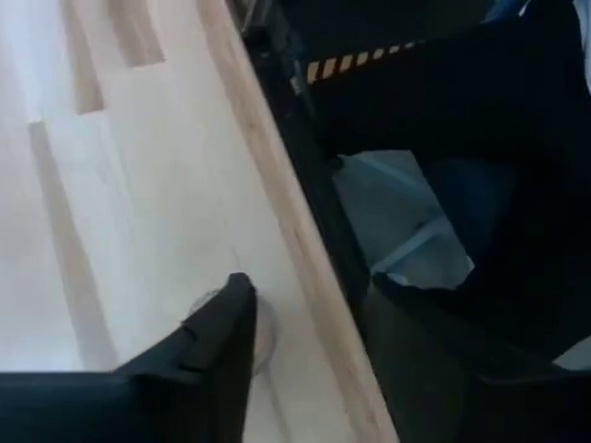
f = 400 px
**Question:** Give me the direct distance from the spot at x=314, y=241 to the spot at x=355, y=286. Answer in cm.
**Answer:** around 3.7 cm

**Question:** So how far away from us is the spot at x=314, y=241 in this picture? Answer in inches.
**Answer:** around 9.8 in

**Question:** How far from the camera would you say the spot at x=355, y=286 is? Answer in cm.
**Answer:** around 24.6 cm

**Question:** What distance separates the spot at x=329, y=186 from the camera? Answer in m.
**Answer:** around 0.263 m

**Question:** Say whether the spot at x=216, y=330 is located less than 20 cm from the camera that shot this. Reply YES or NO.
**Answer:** YES

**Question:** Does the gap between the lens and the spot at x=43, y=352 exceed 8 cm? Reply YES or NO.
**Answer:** YES

